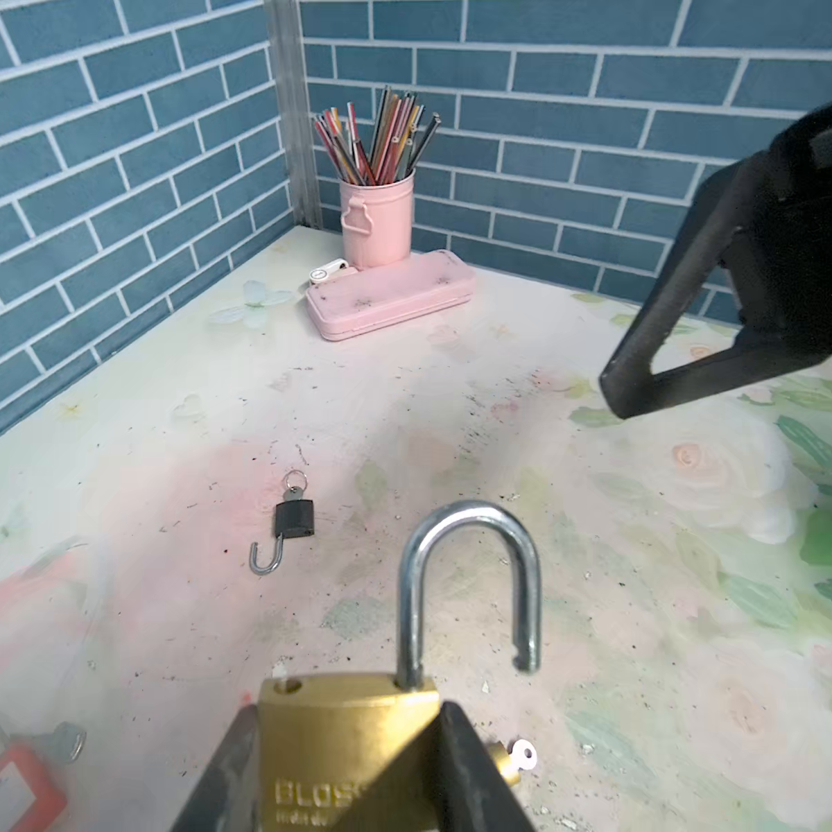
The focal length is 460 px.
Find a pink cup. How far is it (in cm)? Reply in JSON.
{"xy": [376, 206], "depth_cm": 55.8}
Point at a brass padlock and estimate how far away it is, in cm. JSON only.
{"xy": [344, 726], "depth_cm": 8.8}
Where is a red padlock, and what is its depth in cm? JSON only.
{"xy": [15, 799], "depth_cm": 26.9}
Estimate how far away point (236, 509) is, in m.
0.410
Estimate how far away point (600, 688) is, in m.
0.298
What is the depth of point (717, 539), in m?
0.357
